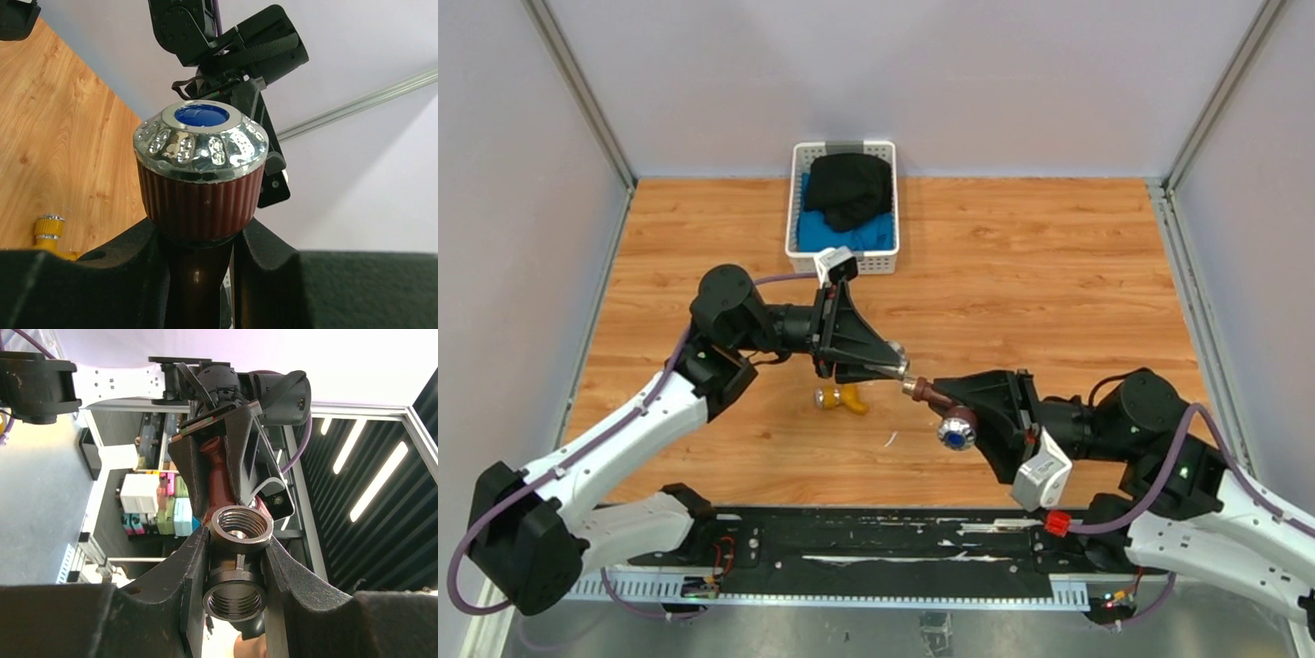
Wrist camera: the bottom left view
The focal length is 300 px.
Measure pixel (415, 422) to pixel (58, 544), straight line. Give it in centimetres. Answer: 97.9cm
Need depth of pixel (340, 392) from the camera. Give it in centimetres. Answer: 78.3cm
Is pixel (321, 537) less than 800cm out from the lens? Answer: Yes
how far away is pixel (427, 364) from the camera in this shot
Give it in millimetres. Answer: 716mm
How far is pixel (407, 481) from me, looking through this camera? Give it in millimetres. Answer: 2559mm
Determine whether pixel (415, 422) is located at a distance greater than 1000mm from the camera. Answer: No
